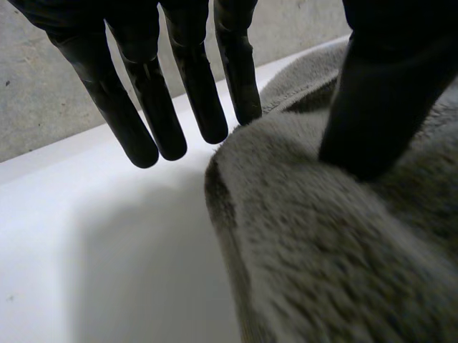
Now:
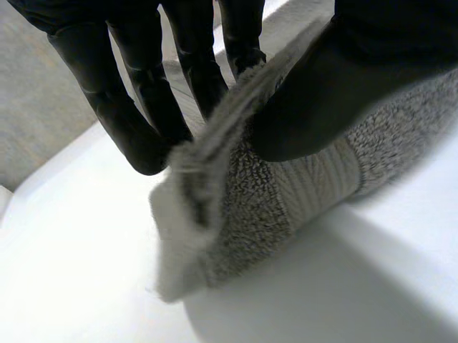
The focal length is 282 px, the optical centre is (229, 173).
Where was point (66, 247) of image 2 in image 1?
out of view
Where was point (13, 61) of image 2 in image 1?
out of view
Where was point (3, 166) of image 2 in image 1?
out of view
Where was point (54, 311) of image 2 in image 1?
out of view
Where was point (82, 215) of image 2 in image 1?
out of view
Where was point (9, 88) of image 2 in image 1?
out of view
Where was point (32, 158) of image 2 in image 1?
out of view
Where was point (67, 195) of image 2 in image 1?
out of view
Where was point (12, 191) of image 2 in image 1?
out of view
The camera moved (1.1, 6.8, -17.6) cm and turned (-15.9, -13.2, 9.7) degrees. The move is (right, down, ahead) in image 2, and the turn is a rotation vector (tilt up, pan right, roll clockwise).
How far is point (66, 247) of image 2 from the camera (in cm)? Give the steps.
Match in image 1: out of view, so can't triangulate
Depth ≈ 31.4 cm
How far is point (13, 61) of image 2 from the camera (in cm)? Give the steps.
Match in image 1: out of view, so can't triangulate
Depth ≈ 53.4 cm
